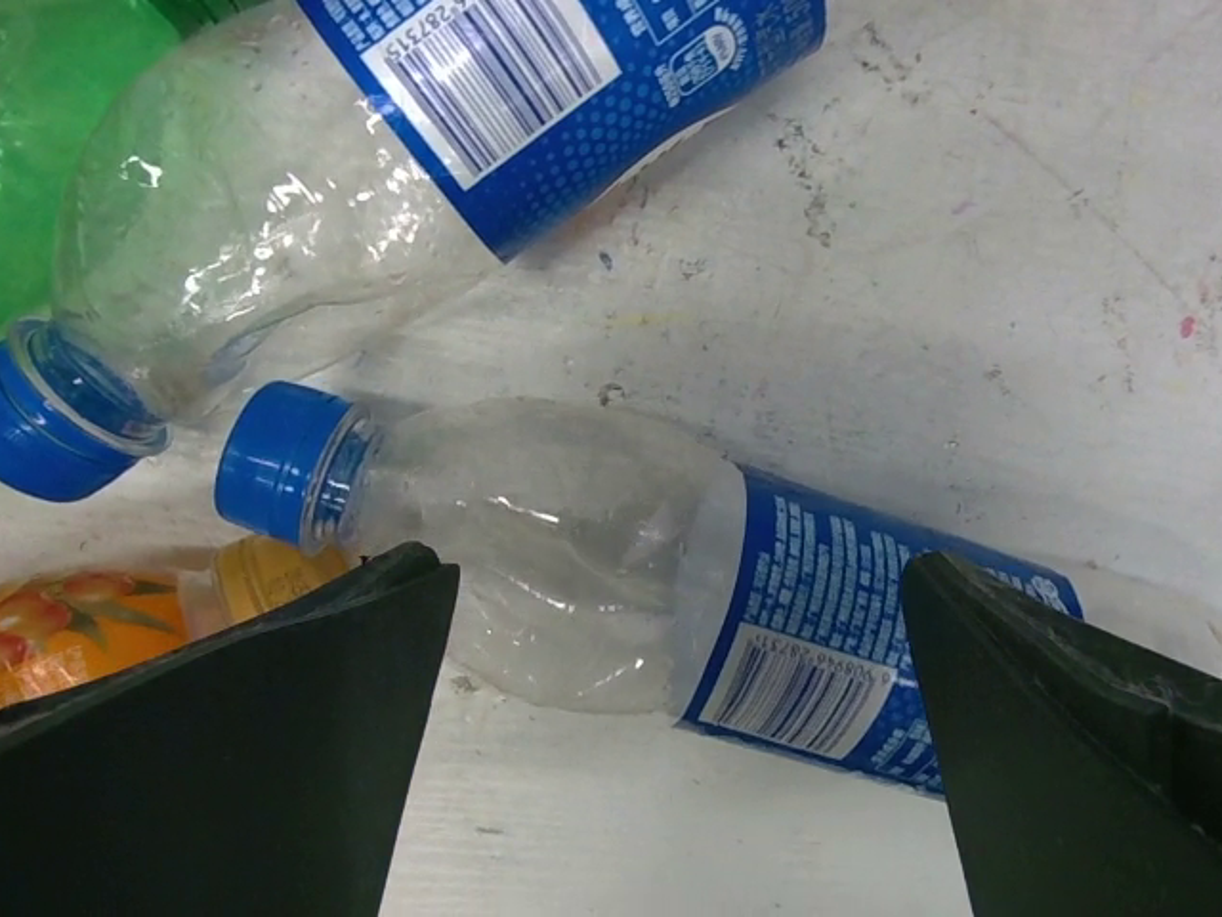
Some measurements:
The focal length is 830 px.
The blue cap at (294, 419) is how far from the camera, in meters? 0.153
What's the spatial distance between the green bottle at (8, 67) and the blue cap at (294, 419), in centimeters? 7.1
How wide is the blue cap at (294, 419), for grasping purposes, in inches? 0.7
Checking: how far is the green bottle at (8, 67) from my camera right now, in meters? 0.135
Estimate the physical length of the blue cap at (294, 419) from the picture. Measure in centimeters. 2.9
